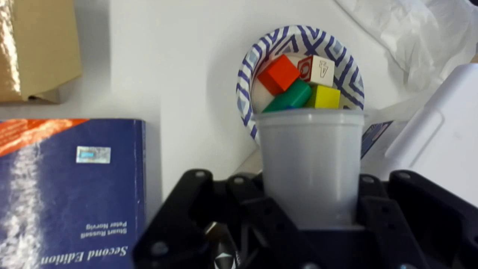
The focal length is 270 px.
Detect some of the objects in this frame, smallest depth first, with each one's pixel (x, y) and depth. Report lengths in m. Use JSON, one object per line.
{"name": "white plastic container", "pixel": [311, 157], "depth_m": 0.114}
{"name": "brown cardboard box", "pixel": [39, 50], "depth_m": 0.202}
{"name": "blue book", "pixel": [72, 191], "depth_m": 0.222}
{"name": "white plastic container", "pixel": [435, 138], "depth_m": 0.237}
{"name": "red block", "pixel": [279, 74], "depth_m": 0.292}
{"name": "green block", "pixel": [298, 93], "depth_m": 0.296}
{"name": "white letter block", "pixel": [314, 70], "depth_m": 0.297}
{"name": "yellow block", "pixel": [322, 96], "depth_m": 0.306}
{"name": "patterned paper bowl", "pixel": [300, 41], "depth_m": 0.306}
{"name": "white plastic bag", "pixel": [427, 39], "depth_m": 0.356}

